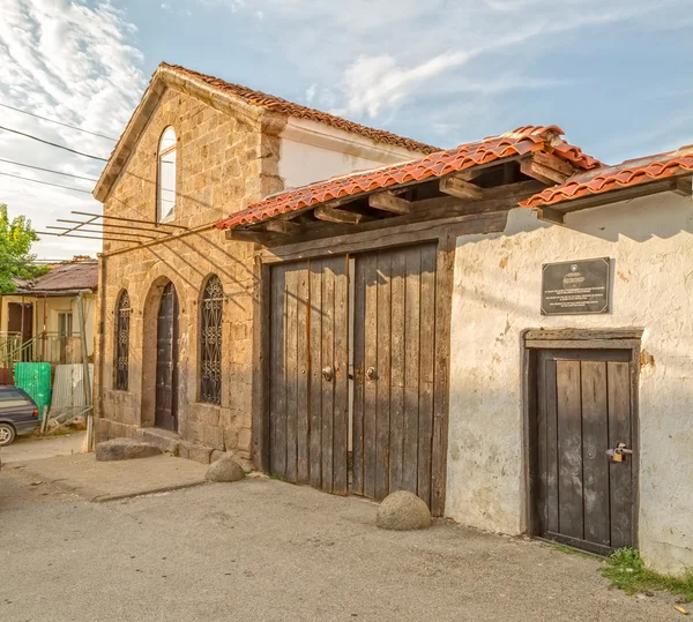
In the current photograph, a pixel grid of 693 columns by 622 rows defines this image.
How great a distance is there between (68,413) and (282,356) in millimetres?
12262

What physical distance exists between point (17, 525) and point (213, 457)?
284cm

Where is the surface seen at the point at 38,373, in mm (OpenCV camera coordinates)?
(-8964, 1816, 18859)

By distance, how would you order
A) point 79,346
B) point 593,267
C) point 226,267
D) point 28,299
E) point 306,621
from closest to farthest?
point 306,621
point 593,267
point 226,267
point 79,346
point 28,299

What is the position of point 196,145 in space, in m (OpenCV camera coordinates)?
(-2.27, -2.51, 9.84)

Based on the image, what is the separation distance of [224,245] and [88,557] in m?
4.78

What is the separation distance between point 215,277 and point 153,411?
126 inches

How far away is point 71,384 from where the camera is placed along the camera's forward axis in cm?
1856

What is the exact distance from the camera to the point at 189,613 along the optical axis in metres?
3.96

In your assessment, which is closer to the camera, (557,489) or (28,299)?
(557,489)

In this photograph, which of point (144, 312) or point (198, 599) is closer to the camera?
point (198, 599)

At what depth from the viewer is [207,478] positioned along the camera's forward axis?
7668 millimetres

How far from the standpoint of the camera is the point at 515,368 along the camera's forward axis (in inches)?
211

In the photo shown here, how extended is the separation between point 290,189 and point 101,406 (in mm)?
6647

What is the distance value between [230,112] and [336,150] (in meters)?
1.58

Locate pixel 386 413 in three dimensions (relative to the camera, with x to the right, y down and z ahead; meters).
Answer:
(0.40, 1.04, 6.56)

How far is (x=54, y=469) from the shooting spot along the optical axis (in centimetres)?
909

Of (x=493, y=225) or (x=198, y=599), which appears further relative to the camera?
(x=493, y=225)

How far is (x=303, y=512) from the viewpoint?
6305 mm

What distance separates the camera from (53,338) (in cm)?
2150

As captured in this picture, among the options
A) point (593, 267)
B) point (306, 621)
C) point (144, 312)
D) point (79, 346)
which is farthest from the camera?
point (79, 346)

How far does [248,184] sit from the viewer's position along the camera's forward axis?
854 cm

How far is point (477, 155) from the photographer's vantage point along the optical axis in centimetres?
492
